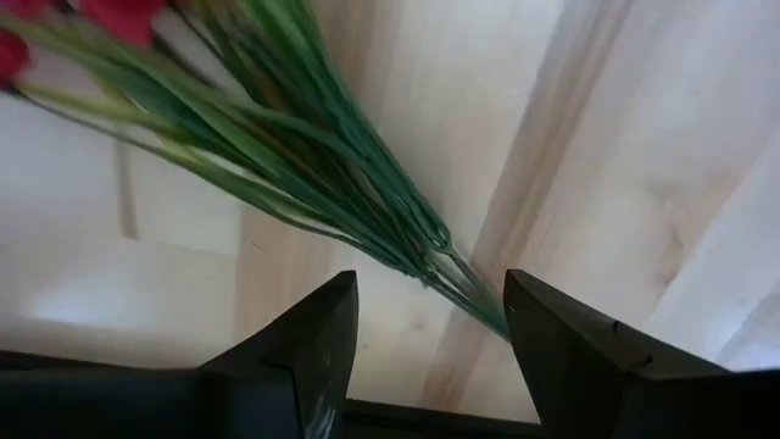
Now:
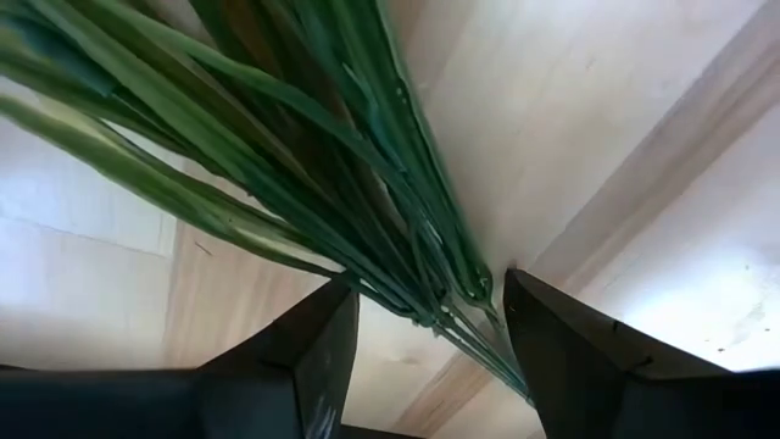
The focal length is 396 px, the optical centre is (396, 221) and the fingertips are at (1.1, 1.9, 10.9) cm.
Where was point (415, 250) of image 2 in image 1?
[395, 220]
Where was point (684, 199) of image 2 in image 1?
[565, 166]
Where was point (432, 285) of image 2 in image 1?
[413, 247]
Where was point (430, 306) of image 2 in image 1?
[413, 263]
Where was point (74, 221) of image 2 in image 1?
[179, 236]
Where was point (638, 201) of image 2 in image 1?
[535, 166]
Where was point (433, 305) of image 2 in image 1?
[417, 262]
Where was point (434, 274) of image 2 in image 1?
[411, 237]
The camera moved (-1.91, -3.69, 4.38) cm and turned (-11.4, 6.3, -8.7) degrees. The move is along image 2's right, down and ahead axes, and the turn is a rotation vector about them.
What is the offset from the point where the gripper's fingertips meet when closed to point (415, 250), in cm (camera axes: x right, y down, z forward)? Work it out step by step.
Same point in image 1: (395, 220)
Lens distortion: small
Corrected for the turn = (395, 220) rotated by (11.4, -6.3, 8.7) degrees = (357, 137)
Shift in y = 137 − 250 = -113 px
Pixels from centre = 137 − 221 = -84 px
Depth = (focal length × move down − pixels from centre × move ahead) / shift = (396 × (-3.69) − (-84) × 4.38) / (-113) = (-1461.24 − (-367.92)) / (-113) = -1093.32 / (-113) = 9.7 cm
Right of the camera = (x − centre x) × depth / focal length = (415 − 396) × 9.7 / 396 = 0.5 cm
Down from the camera = (y − centre y) × depth / focal length = (250 − 221) × 9.7 / 396 = 0.7 cm
Offset = (right, down, depth) − fingertips = (0.5, 0.7, 9.7) − (1.1, 1.9, 10.9) = (-0.6, -1.2, -1.2) cm
Between the fingers? maybe
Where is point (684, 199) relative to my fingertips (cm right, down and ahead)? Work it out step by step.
Same point in image 1: (565, 166)
Lens distortion: small
Corrected for the turn = (565, 166) rotated by (11.4, -6.3, 8.7) degrees = (534, 110)
Shift in x = 534 − 684 = -150 px
Pixels from centre = 534 − 396 = 138 px
Depth = (focal length × move right − pixels from centre × move ahead) / shift = (396 × (-1.91) − 138 × 4.38) / (-150) = (-756.36 − 604.44) / (-150) = -1360.8 / (-150) = 9.1 cm
Right of the camera = (x − centre x) × depth / focal length = (684 − 396) × 9.1 / 396 = 6.6 cm
Down from the camera = (y − centre y) × depth / focal length = (199 − 221) × 9.1 / 396 = -0.5 cm
Offset = (right, down, depth) − fingertips = (6.6, -0.5, 9.1) − (1.1, 1.9, 10.9) = (5.5, -2.4, -1.8) cm
Between the fingers? no
